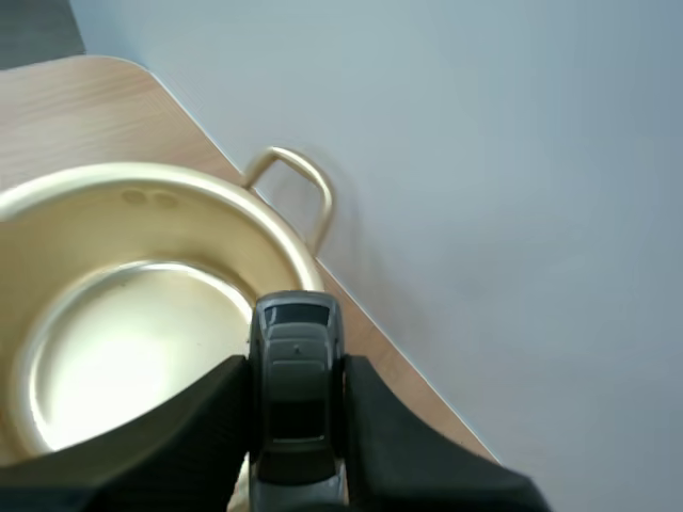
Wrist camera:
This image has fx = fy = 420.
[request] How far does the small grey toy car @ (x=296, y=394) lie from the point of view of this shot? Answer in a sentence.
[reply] The small grey toy car @ (x=296, y=394) lies at roughly 10.2 centimeters from the camera.
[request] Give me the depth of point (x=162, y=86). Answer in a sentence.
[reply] The distance from the camera to point (x=162, y=86) is 34.2 centimeters.
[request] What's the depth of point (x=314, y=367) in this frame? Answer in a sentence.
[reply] From where the picture was taken, point (x=314, y=367) is about 10.4 centimeters away.
